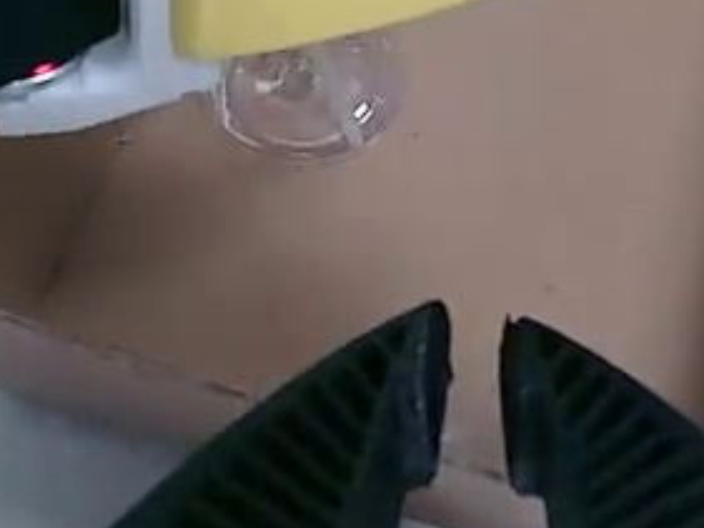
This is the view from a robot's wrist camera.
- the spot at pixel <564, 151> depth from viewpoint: 239 mm
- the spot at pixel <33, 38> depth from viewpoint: 134 mm
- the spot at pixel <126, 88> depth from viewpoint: 142 mm
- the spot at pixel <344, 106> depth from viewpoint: 244 mm
